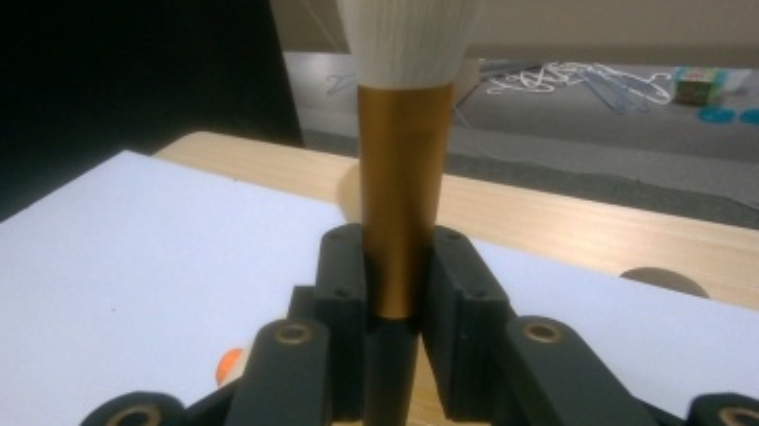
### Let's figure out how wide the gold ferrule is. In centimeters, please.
1.5

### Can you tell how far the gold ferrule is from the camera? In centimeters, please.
7.8

